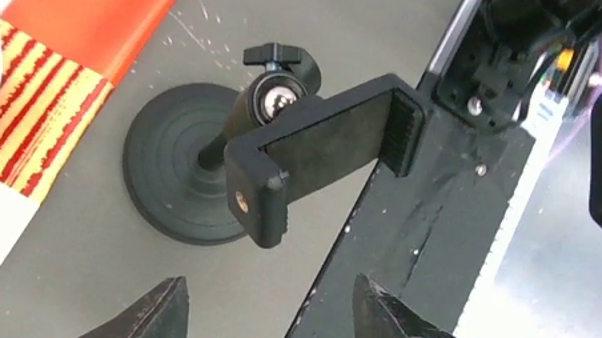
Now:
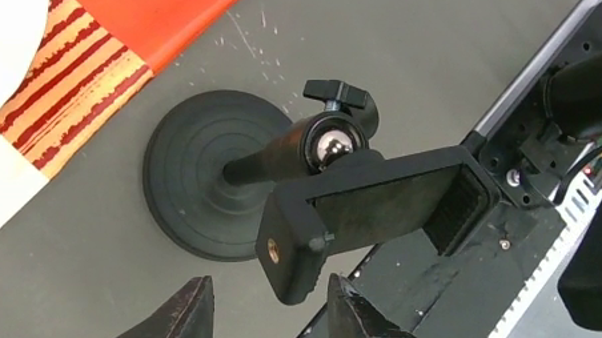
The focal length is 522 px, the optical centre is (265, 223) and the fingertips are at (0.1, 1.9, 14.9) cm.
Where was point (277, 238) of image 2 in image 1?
[242, 189]
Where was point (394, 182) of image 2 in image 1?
[335, 117]
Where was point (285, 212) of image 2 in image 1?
[241, 162]
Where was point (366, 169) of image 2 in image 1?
[308, 111]
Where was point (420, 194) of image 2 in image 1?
[363, 124]
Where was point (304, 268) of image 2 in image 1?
[271, 208]
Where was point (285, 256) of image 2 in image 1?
[251, 201]
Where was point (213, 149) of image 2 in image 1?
[184, 141]
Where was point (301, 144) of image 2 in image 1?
[249, 106]
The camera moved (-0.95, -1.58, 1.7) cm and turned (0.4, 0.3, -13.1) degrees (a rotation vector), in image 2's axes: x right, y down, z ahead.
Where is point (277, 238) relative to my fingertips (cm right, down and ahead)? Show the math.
Same point in image 1: (242, 189)
Lens distortion: small
With the camera's turn undone = (242, 189) rotated by (-0.4, -0.3, 13.1) degrees = (247, 188)
Disparity in y = 188 - 238 = -50 px
Pixels from centre = 188 - 223 = -35 px
Depth = (focal length * move down - pixels from centre * move ahead) / disparity = (522 * (-1.58) - (-35) * 1.7) / (-50) = (-824.76 - (-59.5)) / (-50) = -765.26 / (-50) = 15.3 cm
Right of the camera = (x - centre x) * depth / focal length = (277 - 265) * 15.3 / 522 = 0.4 cm
Down from the camera = (y - centre y) * depth / focal length = (238 - 223) * 15.3 / 522 = 0.4 cm
From the fingertips = (right, down, depth) - fingertips = (0.4, 0.4, 15.3) - (0.1, 1.9, 14.9) = (0.3, -1.5, 0.4) cm
Between the fingers? maybe
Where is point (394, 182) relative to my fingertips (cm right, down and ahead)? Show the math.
Same point in image 1: (335, 117)
Lens distortion: small
With the camera's turn undone = (335, 117) rotated by (-0.4, -0.3, 13.1) degrees = (354, 139)
Disparity in y = 139 - 182 = -43 px
Pixels from centre = 139 - 223 = -84 px
Depth = (focal length * move down - pixels from centre * move ahead) / disparity = (522 * (-1.58) - (-84) * 1.7) / (-43) = (-824.76 - (-142.8)) / (-43) = -681.96 / (-43) = 15.9 cm
Right of the camera = (x - centre x) * depth / focal length = (394 - 265) * 15.9 / 522 = 3.9 cm
Down from the camera = (y - centre y) * depth / focal length = (182 - 223) * 15.9 / 522 = -1.2 cm
From the fingertips = (right, down, depth) - fingertips = (3.9, -1.2, 15.9) - (0.1, 1.9, 14.9) = (3.8, -3.1, 1.0) cm
Between the fingers? no
